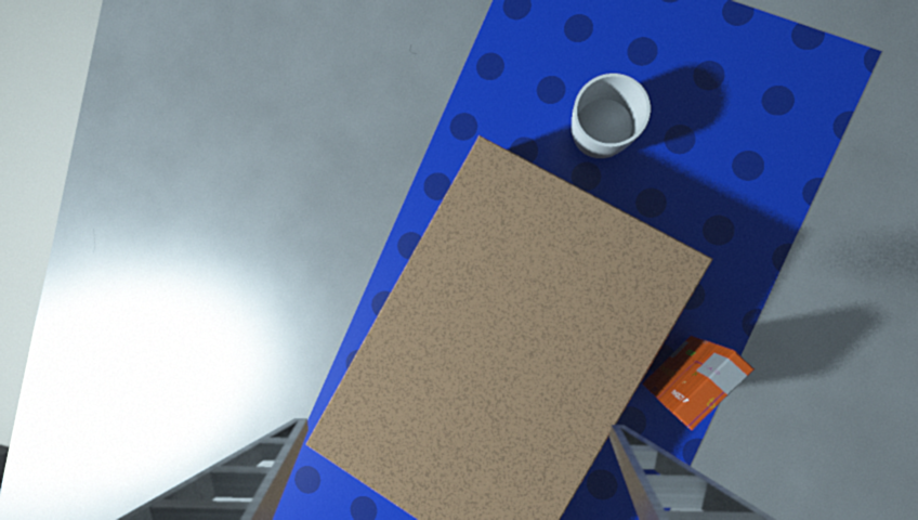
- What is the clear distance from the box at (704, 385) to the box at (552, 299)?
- 0.015 m
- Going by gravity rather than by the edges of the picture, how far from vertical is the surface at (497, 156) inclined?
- 90 deg
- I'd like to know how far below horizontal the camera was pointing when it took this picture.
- 82 deg
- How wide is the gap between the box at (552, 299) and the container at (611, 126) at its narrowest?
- 0.027 m
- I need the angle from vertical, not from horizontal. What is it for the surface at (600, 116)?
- 90 deg
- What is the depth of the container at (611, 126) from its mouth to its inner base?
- 0.030 m
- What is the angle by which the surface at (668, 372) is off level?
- 90 deg
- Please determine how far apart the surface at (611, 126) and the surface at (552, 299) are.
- 0.116 m
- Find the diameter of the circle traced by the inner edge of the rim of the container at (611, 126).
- 0.037 m
